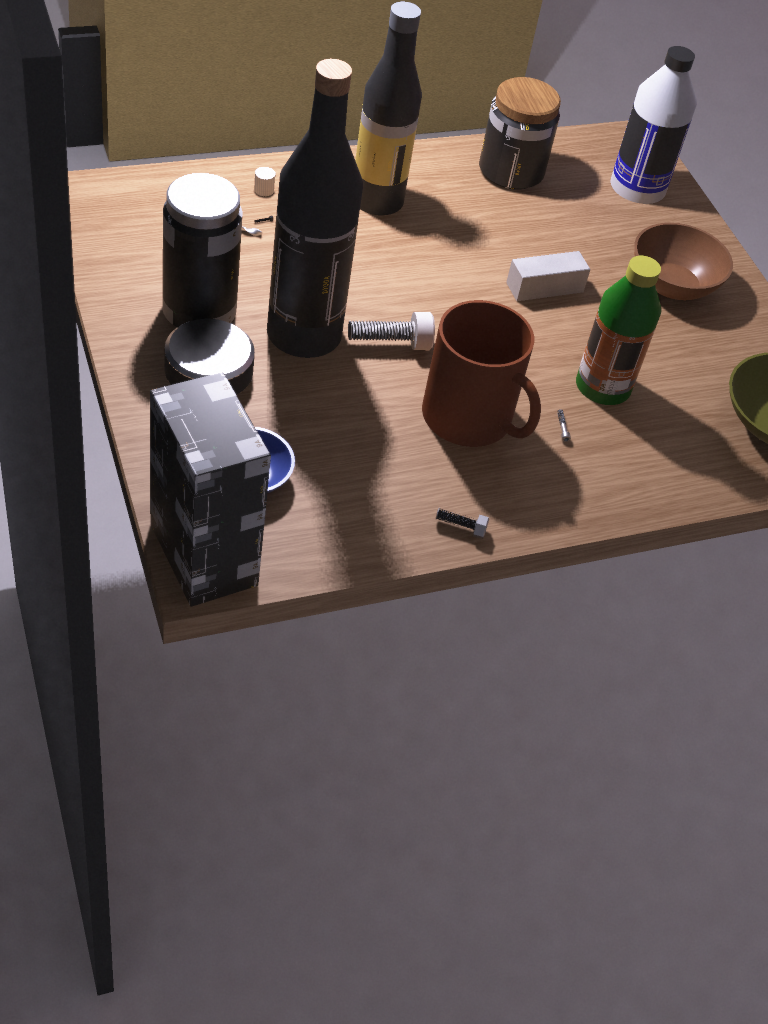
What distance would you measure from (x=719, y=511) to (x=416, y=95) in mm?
528

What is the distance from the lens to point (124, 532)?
2152 millimetres

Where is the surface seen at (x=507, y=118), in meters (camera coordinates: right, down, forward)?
(0.136, -0.433, 1.534)

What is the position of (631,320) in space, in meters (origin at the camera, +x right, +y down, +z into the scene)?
(0.232, -0.179, 1.307)

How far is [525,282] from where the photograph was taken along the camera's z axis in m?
1.455

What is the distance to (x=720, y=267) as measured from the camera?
1514 millimetres

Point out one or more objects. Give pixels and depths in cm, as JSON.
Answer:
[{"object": "box", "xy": [207, 487], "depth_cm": 106.0}, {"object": "block", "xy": [548, 275], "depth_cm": 145.8}]

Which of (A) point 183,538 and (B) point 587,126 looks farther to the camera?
(B) point 587,126

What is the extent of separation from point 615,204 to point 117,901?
1057 millimetres

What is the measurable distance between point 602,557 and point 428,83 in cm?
177.7

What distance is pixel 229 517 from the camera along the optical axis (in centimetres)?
110.2

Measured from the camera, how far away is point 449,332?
51.88 inches

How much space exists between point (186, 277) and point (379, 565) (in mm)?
340

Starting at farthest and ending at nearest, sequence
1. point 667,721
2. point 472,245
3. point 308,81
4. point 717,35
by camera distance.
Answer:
point 717,35 > point 308,81 > point 667,721 > point 472,245

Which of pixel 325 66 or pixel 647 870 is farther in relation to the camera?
pixel 647 870

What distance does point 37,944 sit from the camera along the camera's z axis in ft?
5.664

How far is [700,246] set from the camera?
1.533 meters

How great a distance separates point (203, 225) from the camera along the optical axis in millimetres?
1276
